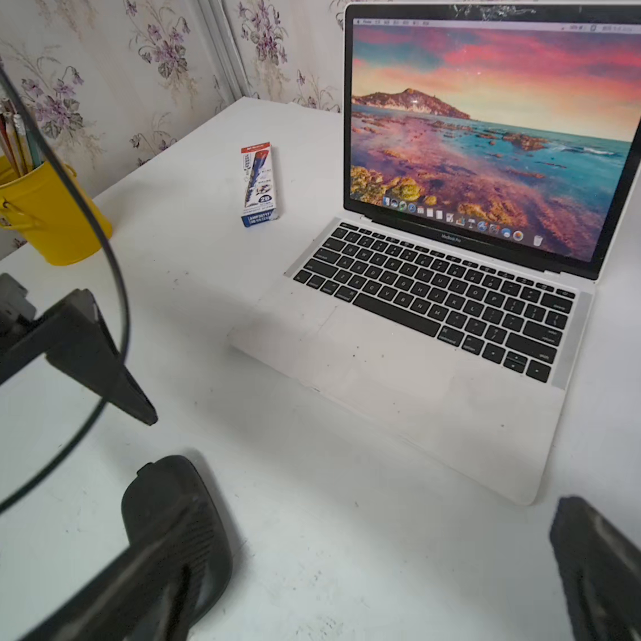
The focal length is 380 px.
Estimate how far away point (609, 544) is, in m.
0.074
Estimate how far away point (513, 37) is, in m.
0.325
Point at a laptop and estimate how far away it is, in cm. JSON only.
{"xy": [424, 313], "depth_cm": 37.8}
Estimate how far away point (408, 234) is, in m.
0.454
